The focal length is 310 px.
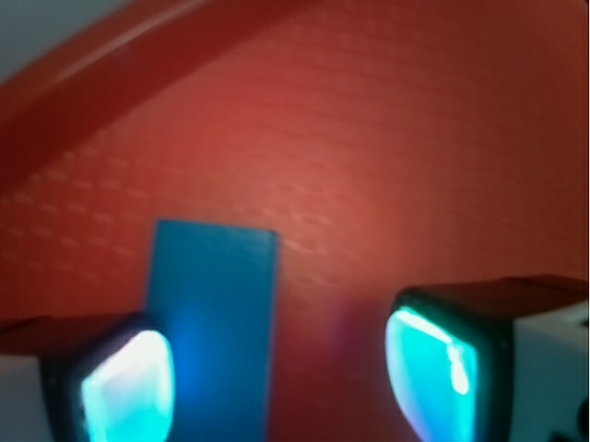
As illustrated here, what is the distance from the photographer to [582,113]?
0.11 m

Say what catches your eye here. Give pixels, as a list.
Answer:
- blue block (218, 313)
